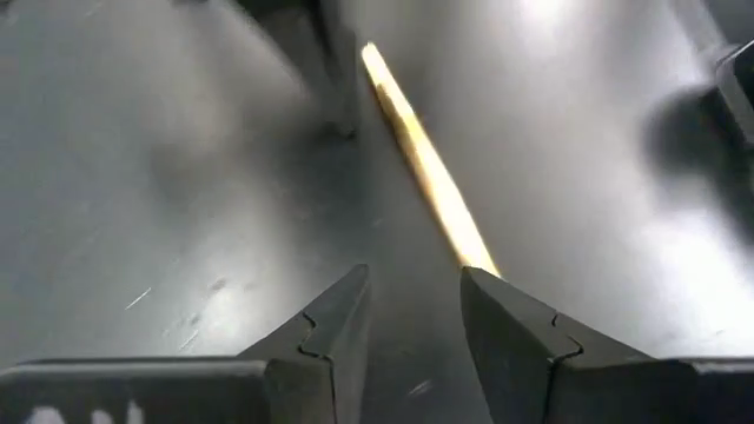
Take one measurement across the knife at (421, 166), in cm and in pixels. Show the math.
True span ~ 1.4 cm
Endpoints: (410, 172), (440, 156)
Apparent span = sqrt((440 - 410)**2 + (172 - 156)**2) = 34 px
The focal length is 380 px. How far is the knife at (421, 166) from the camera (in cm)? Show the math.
Depth = focal length * true span / apparent span = 380 * 1.4 / 34 = 15.6 cm
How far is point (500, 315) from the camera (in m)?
0.078
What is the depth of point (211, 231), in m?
0.139
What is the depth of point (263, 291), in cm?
13.3
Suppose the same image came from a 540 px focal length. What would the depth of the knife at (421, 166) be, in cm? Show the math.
Depth = focal length * true span / apparent span = 540 * 1.4 / 34 = 22.2 cm
